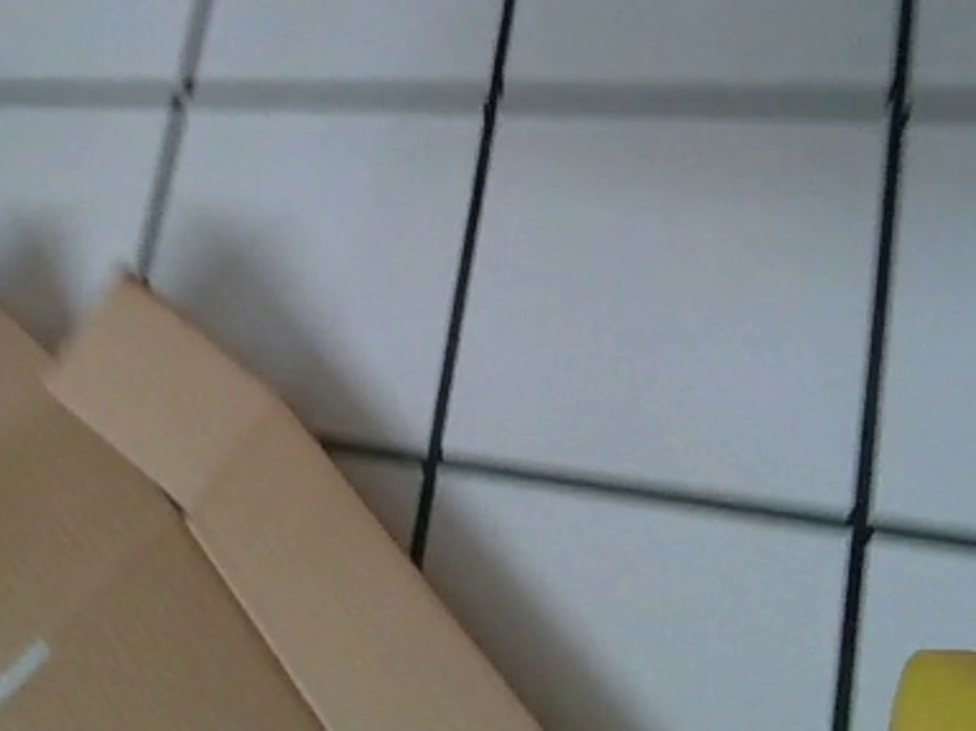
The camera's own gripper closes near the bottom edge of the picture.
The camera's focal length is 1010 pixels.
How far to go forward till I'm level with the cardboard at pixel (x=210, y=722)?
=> around 4.8 in
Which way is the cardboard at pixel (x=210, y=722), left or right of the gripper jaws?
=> left
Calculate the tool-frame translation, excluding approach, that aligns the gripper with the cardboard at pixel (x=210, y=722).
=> 1.8 in to the left and 5.2 in down
